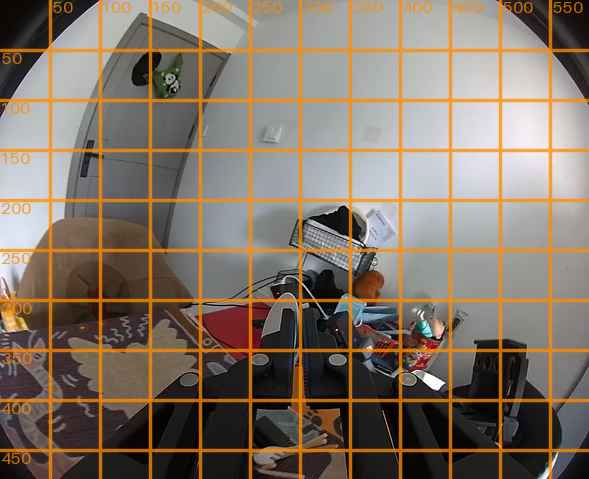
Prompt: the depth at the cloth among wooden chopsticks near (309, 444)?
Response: 159 mm.

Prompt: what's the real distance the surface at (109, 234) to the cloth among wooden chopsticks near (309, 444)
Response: 662 mm.

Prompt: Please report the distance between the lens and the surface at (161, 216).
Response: 1508 mm.

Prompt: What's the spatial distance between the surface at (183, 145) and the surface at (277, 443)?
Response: 1781 mm.

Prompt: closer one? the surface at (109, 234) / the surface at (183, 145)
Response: The surface at (109, 234).

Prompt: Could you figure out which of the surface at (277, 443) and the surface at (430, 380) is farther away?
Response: The surface at (430, 380).

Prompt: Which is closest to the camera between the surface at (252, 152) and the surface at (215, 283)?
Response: The surface at (252, 152).

